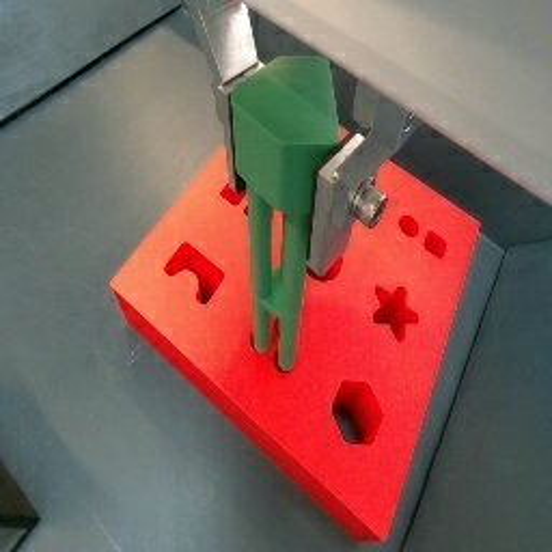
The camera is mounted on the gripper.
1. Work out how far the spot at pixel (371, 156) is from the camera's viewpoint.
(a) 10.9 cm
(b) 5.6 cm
(a)
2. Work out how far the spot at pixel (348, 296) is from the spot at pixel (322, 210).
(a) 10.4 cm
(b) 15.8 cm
(b)
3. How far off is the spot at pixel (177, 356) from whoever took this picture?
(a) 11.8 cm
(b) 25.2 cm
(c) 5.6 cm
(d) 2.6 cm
(b)
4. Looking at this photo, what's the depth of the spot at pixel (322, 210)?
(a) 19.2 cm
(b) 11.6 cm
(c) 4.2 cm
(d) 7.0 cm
(b)
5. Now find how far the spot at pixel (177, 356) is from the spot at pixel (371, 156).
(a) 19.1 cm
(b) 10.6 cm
(a)
